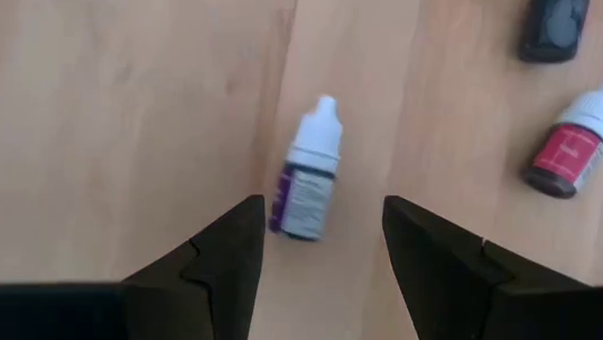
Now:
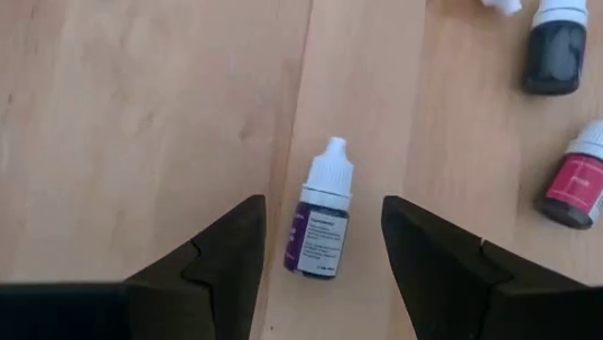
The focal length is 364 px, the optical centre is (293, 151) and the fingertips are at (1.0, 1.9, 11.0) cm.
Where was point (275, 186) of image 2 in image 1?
[261, 143]
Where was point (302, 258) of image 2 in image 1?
[286, 219]
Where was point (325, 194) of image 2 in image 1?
[313, 155]
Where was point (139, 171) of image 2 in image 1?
[115, 125]
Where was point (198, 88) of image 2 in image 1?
[181, 37]
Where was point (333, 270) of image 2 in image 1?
[318, 234]
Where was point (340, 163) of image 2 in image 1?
[329, 123]
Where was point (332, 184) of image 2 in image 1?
[320, 145]
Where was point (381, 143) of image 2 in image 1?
[372, 104]
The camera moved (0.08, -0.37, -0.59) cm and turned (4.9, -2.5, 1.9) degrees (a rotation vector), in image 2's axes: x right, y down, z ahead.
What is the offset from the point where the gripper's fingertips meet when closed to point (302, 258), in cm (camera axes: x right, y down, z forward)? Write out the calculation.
Match in image 1: (286, 219)
Lens distortion: small
With the camera's turn undone = (286, 219) rotated by (-4.9, 2.5, -1.9) degrees = (305, 252)
Shift in y = 252 − 258 = -6 px, too small to triangulate
Depth by eye ≈ 12.6 cm
Right of the camera = (x − centre x) × depth / focal length = (302 − 293) × 12.6 / 364 = 0.3 cm
Down from the camera = (y − centre y) × depth / focal length = (258 − 151) × 12.6 / 364 = 3.7 cm
Offset = (right, down, depth) − fingertips = (0.3, 3.7, 12.6) − (1.0, 1.9, 11.0) = (-0.7, 1.8, 1.6) cm
If I closed now, would that point be between the fingertips? no
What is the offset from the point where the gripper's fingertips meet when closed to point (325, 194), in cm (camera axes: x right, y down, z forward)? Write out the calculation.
Match in image 1: (313, 155)
Lens distortion: small
With the camera's turn undone = (313, 155) rotated by (-4.9, 2.5, -1.9) degrees = (330, 185)
Shift in y = 185 − 194 = -9 px, too small to triangulate
Depth by eye ≈ 13.2 cm
Right of the camera = (x − centre x) × depth / focal length = (325 − 293) × 13.2 / 364 = 1.2 cm
Down from the camera = (y − centre y) × depth / focal length = (194 − 151) × 13.2 / 364 = 1.6 cm
Offset = (right, down, depth) − fingertips = (1.2, 1.6, 13.2) − (1.0, 1.9, 11.0) = (0.2, -0.3, 2.2) cm
If I closed now, would that point be between the fingertips? no
